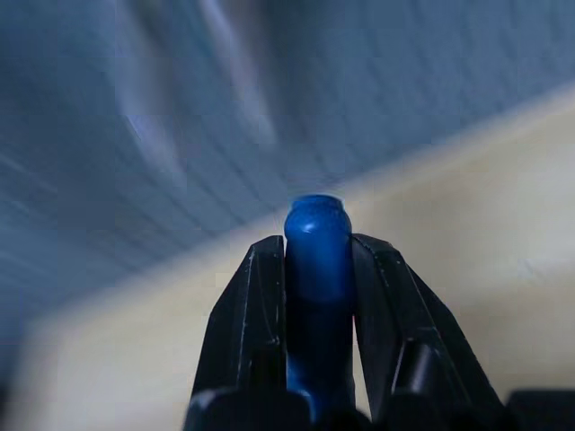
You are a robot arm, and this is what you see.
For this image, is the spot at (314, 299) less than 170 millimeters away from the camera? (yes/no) yes
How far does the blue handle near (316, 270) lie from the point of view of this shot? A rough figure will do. 90 millimeters
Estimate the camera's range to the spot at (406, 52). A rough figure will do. 183 millimeters
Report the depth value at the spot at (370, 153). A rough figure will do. 234 millimeters
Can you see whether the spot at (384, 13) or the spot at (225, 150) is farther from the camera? the spot at (225, 150)
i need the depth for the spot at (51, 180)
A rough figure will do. 209 millimeters
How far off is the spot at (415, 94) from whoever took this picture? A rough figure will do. 205 millimeters
